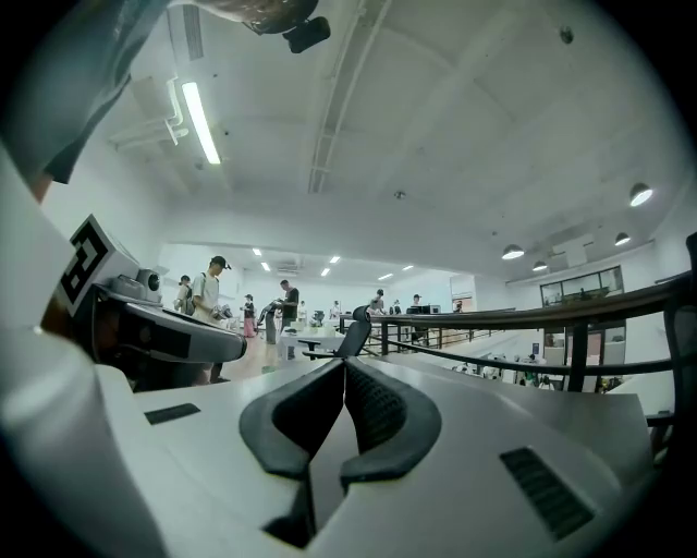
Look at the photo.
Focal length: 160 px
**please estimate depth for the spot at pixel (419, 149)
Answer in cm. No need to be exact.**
I'd say 213 centimetres.

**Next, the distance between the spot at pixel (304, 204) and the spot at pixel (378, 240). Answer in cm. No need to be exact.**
It comes to 165 centimetres.

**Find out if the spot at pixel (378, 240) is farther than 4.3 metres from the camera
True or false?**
False.

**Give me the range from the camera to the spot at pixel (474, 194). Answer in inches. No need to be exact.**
It's 108 inches away.

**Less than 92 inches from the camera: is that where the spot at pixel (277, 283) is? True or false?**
False.

